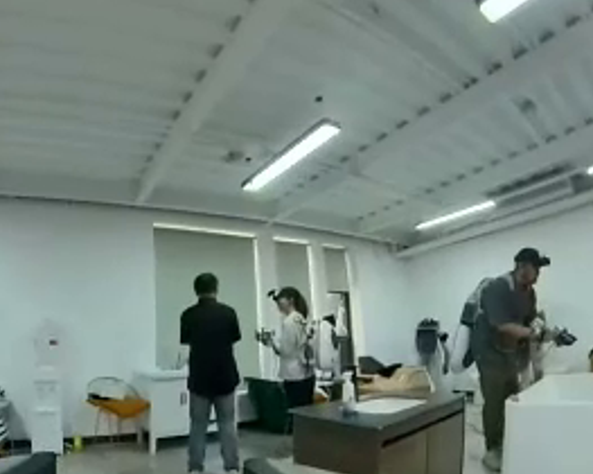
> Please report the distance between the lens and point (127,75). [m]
About 2.078 m.
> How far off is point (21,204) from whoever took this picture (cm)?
Roughly 278.1 cm from the viewpoint.
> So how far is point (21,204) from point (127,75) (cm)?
Straight line: 198.2 cm.
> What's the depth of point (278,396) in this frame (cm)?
Estimated at 349.0 cm.
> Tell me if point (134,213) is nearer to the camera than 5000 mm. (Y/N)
Y
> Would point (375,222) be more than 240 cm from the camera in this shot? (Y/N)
Y
